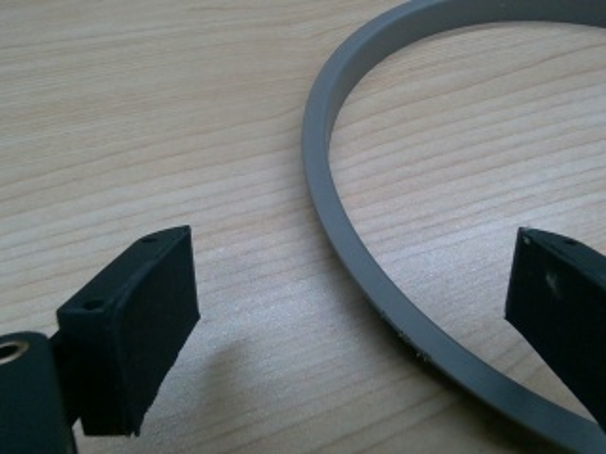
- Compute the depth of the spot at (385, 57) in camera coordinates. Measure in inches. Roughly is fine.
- 7 in
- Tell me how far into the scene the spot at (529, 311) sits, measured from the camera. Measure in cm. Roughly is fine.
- 9 cm
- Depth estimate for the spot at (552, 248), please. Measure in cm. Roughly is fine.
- 8 cm
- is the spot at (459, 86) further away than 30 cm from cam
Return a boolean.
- false
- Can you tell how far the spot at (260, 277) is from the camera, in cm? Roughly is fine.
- 12 cm
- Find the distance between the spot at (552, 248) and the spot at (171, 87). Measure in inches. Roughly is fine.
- 6 in
